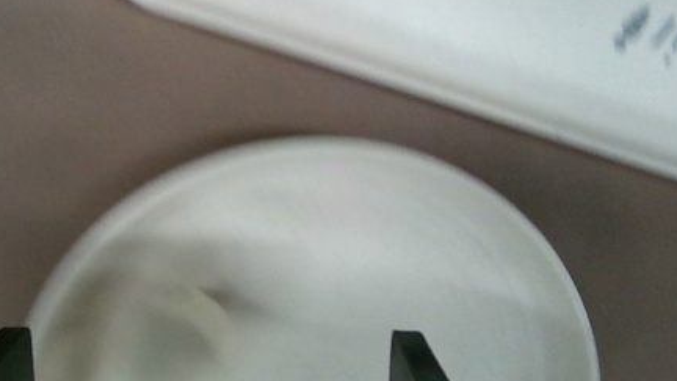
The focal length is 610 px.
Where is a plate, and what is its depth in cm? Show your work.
Pixel: (215, 325)
Edge pixels: (30, 322), (588, 322)
Size in the image = 588 - 30 = 558 px
Real size ~ 18.7 cm
Distance from the camera = focal length * real size / size in the image = 610 * 18.7 / 558 = 20.4 cm
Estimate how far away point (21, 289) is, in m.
0.207
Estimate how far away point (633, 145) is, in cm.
21.0
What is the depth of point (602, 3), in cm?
20.1
